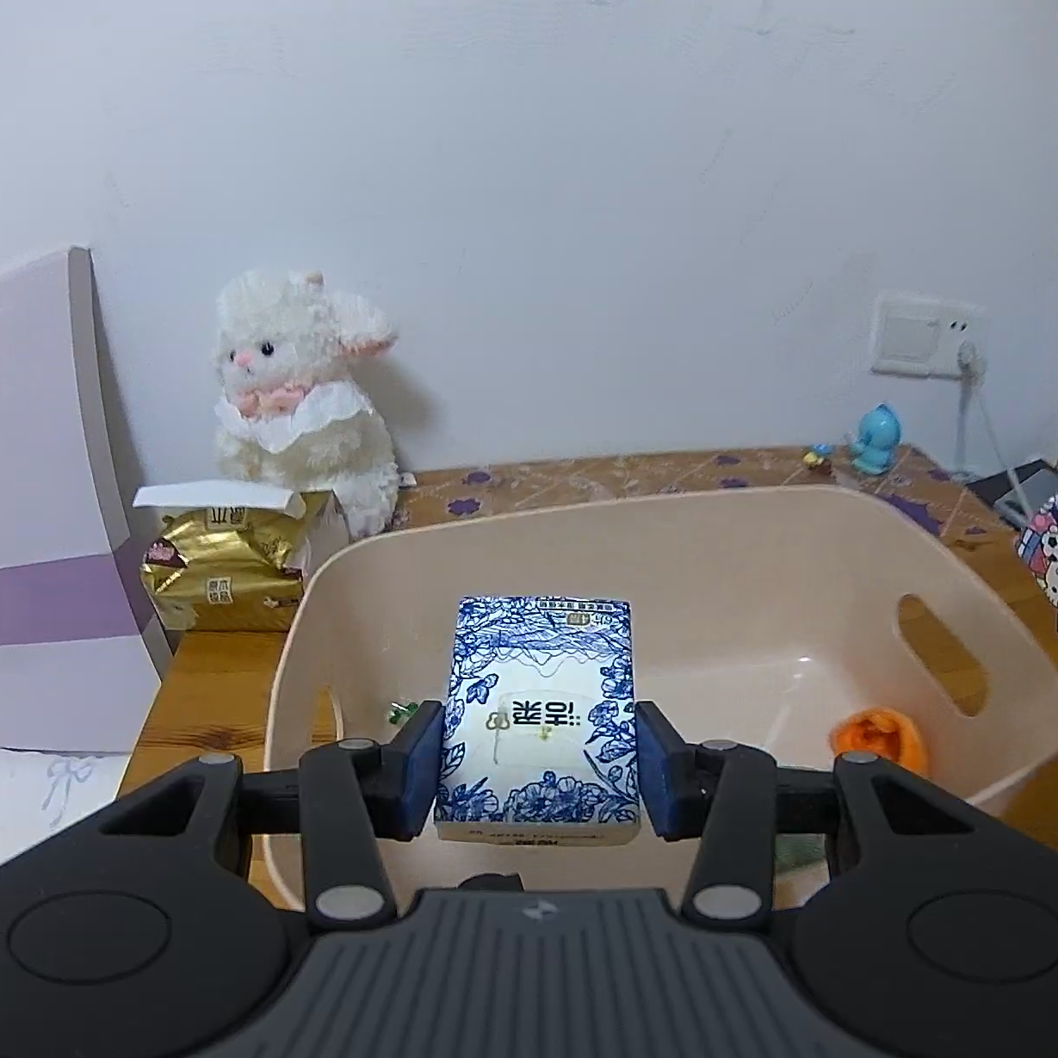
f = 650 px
(1) how wide would u say the blue-and-white patterned box is
(1) 4 centimeters
(2) 2 centimeters
Solution: 1
(2) From the camera's point of view, which is nearer: the white plush lamb or the blue-and-white patterned box?
(1) the blue-and-white patterned box
(2) the white plush lamb
Solution: 1
(3) Depth reading at the beige plastic basket?
(1) 36 centimeters
(2) 11 centimeters
(3) 20 centimeters
(4) 6 centimeters
Solution: 1
